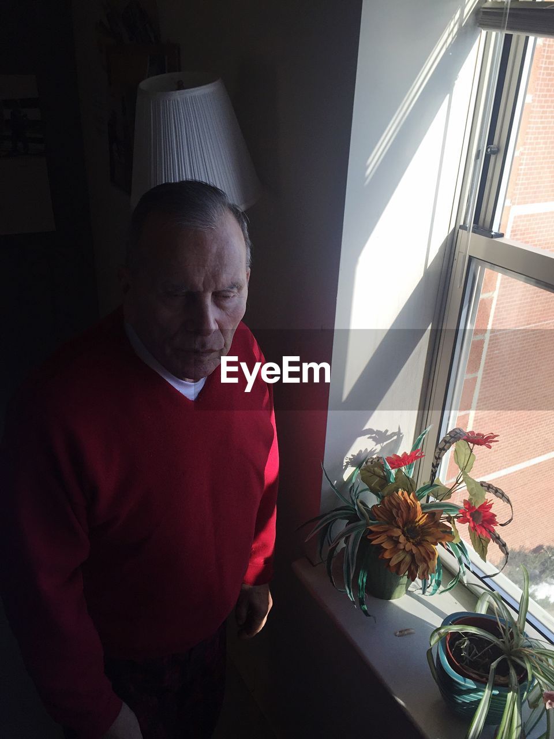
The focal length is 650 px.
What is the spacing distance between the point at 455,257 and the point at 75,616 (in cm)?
96

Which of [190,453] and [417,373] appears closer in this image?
[190,453]

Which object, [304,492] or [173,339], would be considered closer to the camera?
[173,339]

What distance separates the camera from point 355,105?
3.48 feet

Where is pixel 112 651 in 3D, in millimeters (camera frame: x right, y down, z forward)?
(-326, 560, 1288)

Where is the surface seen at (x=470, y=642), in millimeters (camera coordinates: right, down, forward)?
(356, 502, 1190)

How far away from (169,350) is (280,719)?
138 centimetres

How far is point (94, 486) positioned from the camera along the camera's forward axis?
3.45 ft

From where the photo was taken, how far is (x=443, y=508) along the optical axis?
4.13 ft

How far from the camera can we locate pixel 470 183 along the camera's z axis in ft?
3.99

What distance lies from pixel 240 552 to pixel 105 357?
0.50m

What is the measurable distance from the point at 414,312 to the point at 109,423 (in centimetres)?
64

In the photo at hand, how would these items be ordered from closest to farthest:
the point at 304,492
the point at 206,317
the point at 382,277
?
the point at 206,317, the point at 382,277, the point at 304,492

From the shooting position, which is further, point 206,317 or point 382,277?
point 382,277

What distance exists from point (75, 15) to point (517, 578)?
2.18m

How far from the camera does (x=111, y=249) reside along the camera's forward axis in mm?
2418

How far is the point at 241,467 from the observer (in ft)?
4.11

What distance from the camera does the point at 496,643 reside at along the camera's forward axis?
1134mm

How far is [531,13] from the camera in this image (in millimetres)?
1008

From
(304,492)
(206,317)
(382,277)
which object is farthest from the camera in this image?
(304,492)

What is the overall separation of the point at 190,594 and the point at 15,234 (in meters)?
1.69

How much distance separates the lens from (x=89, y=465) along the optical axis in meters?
1.04

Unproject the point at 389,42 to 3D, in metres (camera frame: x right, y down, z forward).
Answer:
(0.18, -0.53, 1.04)
